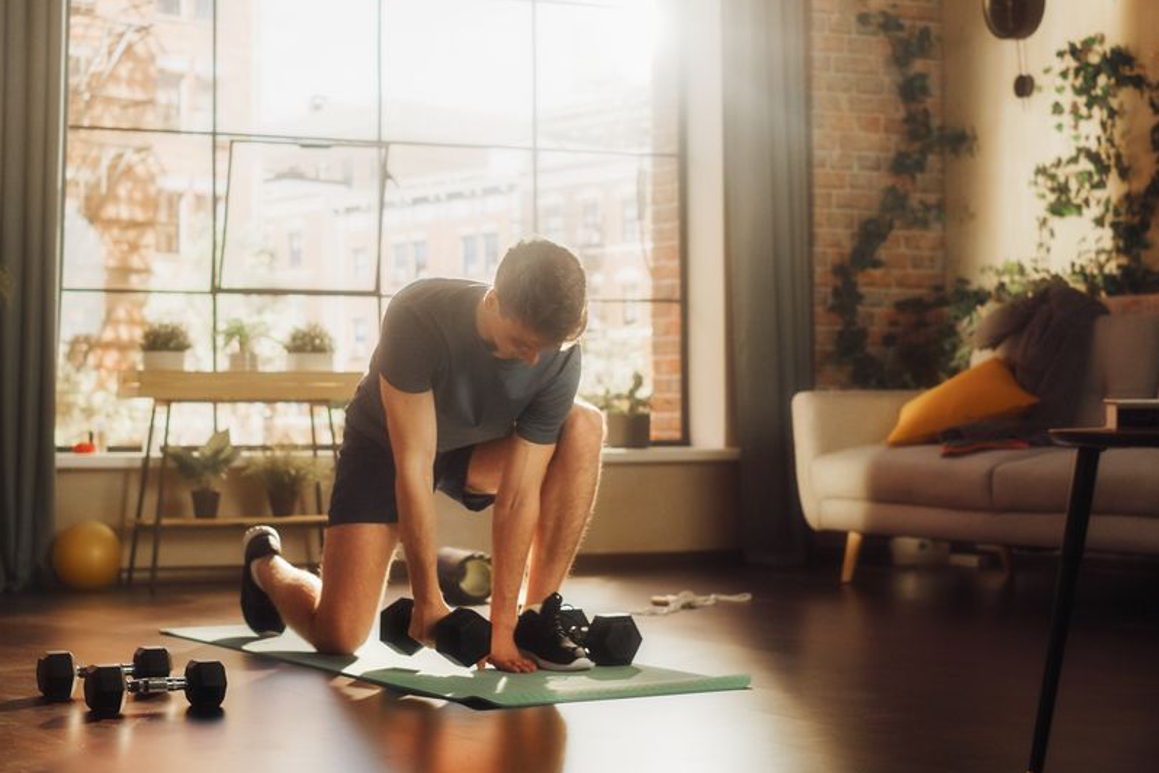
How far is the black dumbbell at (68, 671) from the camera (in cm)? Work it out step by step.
Opposite edges: (35, 678), (171, 671)
Real span ≈ 27.6 cm
Apparent span = √((171 - 35)² + (678 - 671)²) = 136 px
Focal length ≈ 1810 px
Distance from the camera = focal length · real span / apparent span = 1810 · 27.6 / 136 = 367.3 cm
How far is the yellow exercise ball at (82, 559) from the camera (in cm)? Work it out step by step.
Opposite edges: (51, 555), (122, 555)
Real span ≈ 24.9 cm
Apparent span = 122 - 51 = 71 px
Distance from the camera = focal length · real span / apparent span = 1810 · 24.9 / 71 = 634.8 cm
